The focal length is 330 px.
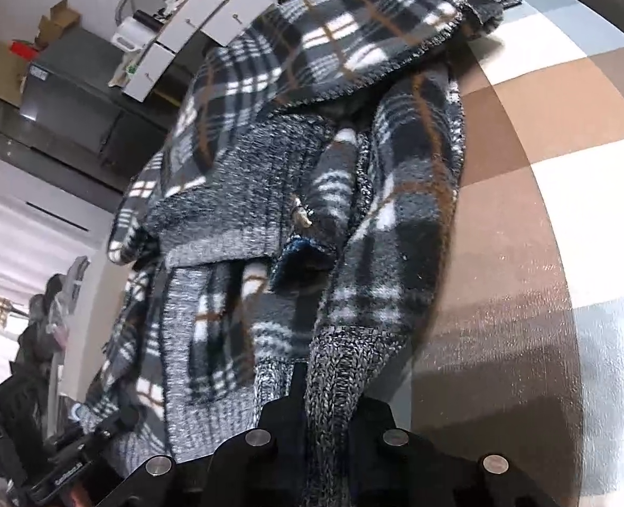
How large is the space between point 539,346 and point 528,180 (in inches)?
2.58

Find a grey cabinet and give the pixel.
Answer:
(66, 94)

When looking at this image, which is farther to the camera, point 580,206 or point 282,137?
point 282,137

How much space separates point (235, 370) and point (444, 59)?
20.0 centimetres

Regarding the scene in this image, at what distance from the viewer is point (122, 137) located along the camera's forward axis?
67.15 inches

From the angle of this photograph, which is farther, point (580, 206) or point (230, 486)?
point (580, 206)

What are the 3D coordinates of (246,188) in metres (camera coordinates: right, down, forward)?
(-0.034, -0.034, 0.164)

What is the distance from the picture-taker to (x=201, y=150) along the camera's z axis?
0.721ft

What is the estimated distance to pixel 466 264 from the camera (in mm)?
115

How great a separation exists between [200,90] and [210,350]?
21.1 cm

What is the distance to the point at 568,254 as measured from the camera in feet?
0.290

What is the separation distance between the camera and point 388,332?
103 mm

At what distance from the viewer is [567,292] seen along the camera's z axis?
0.277 ft

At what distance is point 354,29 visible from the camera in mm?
173

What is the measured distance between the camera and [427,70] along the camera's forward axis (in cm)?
13.8

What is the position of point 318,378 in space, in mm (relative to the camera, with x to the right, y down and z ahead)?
(2, 39, 97)

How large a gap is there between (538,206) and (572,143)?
0.121 ft

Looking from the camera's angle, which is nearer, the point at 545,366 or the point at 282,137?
the point at 545,366
